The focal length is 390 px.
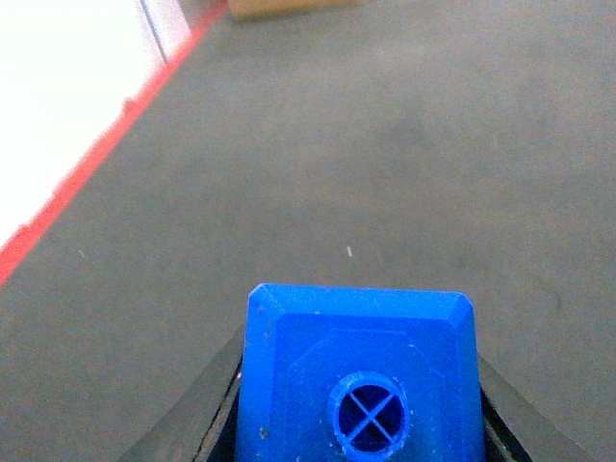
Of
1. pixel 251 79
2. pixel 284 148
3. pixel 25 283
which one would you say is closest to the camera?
pixel 25 283

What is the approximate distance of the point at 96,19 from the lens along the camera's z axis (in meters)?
0.792

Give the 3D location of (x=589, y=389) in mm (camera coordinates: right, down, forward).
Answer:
(203, 111, 287)

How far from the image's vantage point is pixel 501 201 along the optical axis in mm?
449

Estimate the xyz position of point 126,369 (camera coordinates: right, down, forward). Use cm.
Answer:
(-18.1, 12.2, 36.7)

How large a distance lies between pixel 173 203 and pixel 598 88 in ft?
2.221

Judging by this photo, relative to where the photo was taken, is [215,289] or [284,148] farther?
[284,148]

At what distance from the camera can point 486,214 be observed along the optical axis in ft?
1.437

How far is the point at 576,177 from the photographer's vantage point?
0.460 metres

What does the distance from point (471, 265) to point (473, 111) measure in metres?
0.338

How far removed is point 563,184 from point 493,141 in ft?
0.397

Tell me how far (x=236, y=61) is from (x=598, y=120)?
78.9 cm

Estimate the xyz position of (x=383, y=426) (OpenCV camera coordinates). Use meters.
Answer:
(0.012, 0.033, 0.068)

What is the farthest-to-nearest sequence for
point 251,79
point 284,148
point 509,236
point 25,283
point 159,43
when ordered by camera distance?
point 159,43
point 251,79
point 284,148
point 25,283
point 509,236

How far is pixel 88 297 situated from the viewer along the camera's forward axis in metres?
0.444

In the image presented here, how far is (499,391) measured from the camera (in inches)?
2.82

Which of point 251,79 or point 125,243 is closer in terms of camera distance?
point 125,243

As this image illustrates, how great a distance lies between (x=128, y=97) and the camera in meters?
0.878

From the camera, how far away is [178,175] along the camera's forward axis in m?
0.611

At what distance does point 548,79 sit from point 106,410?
0.785m

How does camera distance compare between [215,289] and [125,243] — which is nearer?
[215,289]

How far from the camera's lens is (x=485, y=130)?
1.858 ft

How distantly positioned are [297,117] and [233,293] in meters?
0.394
